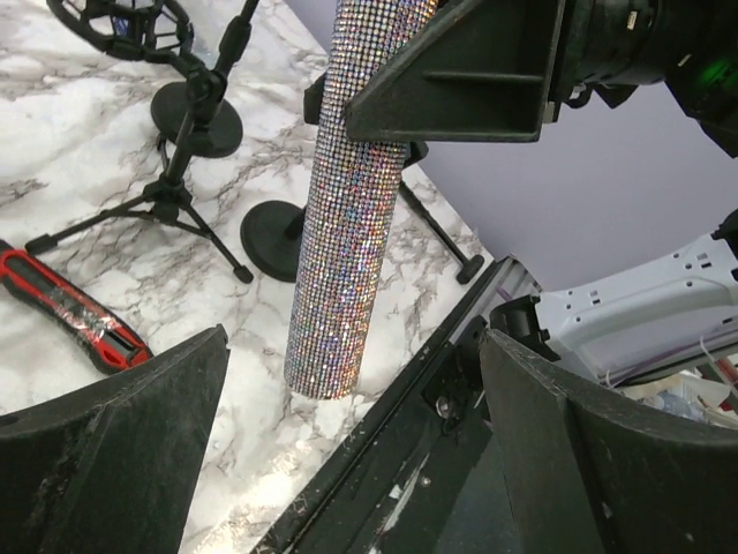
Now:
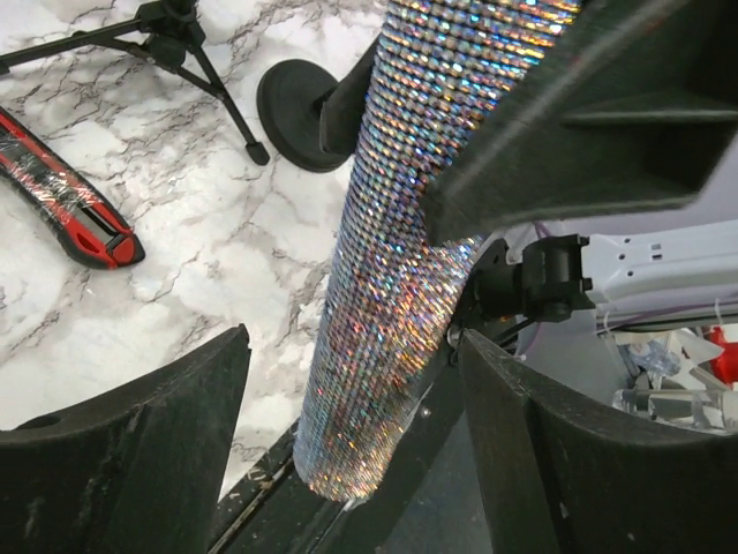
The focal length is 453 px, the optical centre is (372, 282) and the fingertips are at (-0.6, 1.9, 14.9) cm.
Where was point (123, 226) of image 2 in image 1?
[139, 342]
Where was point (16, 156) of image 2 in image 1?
[61, 300]
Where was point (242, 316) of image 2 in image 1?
[241, 406]
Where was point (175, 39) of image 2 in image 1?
[172, 203]
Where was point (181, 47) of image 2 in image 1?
[176, 207]
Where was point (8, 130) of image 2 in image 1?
[56, 284]
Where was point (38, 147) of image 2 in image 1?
[76, 292]
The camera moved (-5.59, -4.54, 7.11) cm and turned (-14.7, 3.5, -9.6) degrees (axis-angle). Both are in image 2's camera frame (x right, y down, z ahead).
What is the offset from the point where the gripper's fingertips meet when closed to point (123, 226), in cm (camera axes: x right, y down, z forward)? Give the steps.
Match in image 1: (139, 342)
Lens distortion: small
Without the rotation = (139, 342) rotated by (14.7, -3.5, 9.6) degrees = (103, 182)
Disparity in y = 182 - 226 = -44 px
Pixels from centre = 182 - 282 = -100 px
Depth = (focal length * move down - pixels from centre * move ahead) / disparity = (453 * (-4.54) - (-100) * 7.11) / (-44) = (-2056.62 - (-711)) / (-44) = -1345.62 / (-44) = 30.6 cm
Right of the camera = (x - centre x) * depth / focal length = (123 - 372) * 30.6 / 453 = -16.8 cm
Down from the camera = (y - centre y) * depth / focal length = (226 - 282) * 30.6 / 453 = -3.8 cm
Offset = (right, down, depth) - fingertips = (-16.8, -3.8, 30.6) - (-0.6, 1.9, 14.9) = (-16.2, -5.7, 15.7) cm
Between the fingers? no
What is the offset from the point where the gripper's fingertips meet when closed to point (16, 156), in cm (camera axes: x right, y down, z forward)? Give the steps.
Match in image 1: (61, 300)
Lens distortion: small
Without the rotation = (61, 300) rotated by (14.7, -3.5, 9.6) degrees = (17, 121)
Disparity in y = 121 - 156 = -35 px
Pixels from centre = 121 - 282 = -161 px
Depth = (focal length * move down - pixels from centre * move ahead) / disparity = (453 * (-4.54) - (-161) * 7.11) / (-35) = (-2056.62 - (-1144.71)) / (-35) = -911.91 / (-35) = 26.1 cm
Right of the camera: about -20.7 cm
Down from the camera: about -7.3 cm
Offset = (right, down, depth) - fingertips = (-20.7, -7.3, 26.1) - (-0.6, 1.9, 14.9) = (-20.1, -9.2, 11.2) cm
Between the fingers? no
